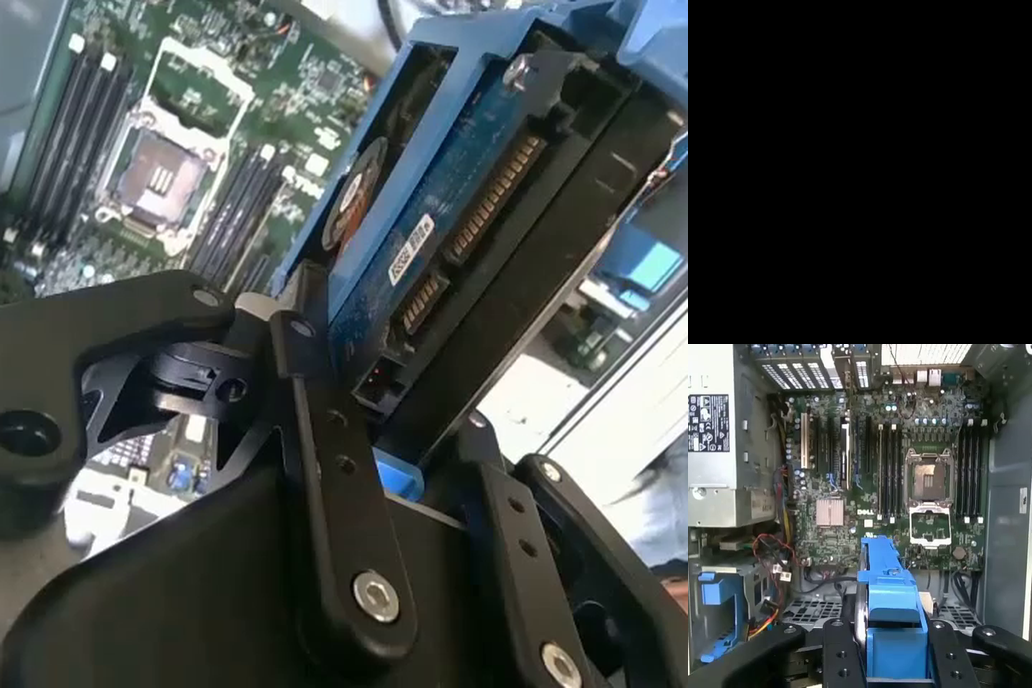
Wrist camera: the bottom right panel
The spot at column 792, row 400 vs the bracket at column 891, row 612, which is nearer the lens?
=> The bracket at column 891, row 612 is closer.
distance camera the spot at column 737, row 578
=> About 382 mm.
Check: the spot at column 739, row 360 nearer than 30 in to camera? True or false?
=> true
